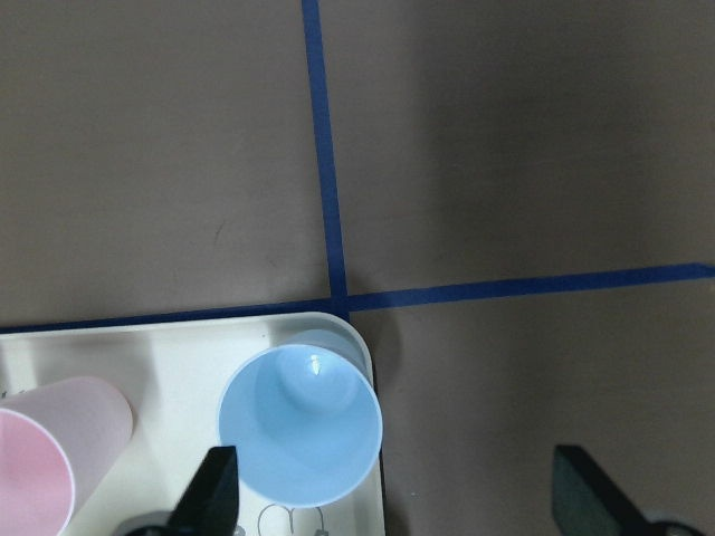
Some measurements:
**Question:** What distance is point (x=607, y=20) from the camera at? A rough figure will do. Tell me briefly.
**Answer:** Roughly 0.26 meters from the viewpoint.

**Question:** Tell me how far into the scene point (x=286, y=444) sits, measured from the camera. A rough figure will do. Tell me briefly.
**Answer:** Approximately 0.27 meters.

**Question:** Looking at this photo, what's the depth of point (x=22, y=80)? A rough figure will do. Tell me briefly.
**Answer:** Roughly 0.27 meters.

